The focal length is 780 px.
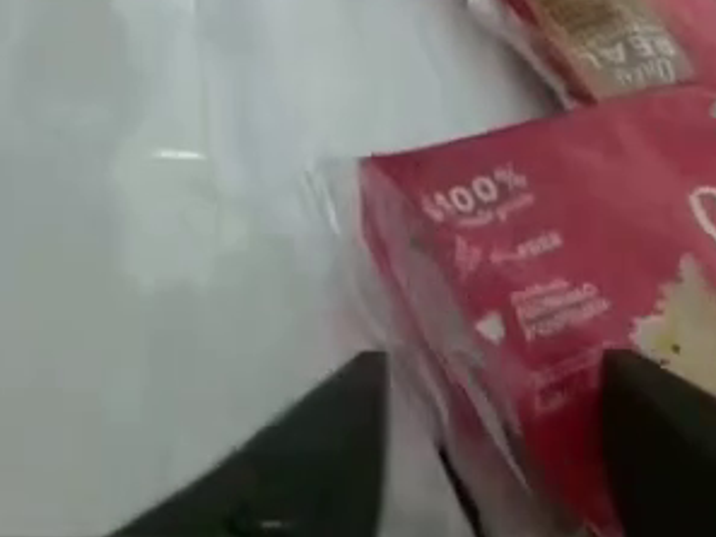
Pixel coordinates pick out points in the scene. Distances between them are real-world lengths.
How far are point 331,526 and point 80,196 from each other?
0.202ft

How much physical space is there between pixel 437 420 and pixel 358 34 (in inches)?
2.82

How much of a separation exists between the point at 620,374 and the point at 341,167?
0.055 metres

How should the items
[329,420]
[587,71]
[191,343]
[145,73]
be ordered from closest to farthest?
[329,420], [191,343], [145,73], [587,71]

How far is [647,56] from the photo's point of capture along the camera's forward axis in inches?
5.86

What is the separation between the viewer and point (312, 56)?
13.5 centimetres

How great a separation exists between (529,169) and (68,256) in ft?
0.234

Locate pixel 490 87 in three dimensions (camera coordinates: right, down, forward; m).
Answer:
(0.026, -0.035, 0.147)

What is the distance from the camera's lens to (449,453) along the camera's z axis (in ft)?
0.367

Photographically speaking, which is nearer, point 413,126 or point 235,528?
point 235,528

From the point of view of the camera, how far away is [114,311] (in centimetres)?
10.2

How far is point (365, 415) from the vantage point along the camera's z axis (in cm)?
8.5

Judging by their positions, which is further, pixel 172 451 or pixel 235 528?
pixel 172 451

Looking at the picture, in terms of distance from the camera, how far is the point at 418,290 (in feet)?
0.380

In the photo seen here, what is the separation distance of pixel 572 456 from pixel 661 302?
3.3 centimetres

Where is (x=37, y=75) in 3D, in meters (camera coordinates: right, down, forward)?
(-0.047, -0.028, 0.117)

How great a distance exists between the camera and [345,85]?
0.134 metres

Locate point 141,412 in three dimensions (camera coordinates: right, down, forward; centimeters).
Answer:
(-2.6, 1.7, 9.6)

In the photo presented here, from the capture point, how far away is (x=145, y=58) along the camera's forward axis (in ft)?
0.407

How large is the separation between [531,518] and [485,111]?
7.4 centimetres

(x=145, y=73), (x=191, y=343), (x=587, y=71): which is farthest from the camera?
(x=587, y=71)

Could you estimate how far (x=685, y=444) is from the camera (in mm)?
76

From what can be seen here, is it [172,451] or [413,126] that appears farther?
[413,126]
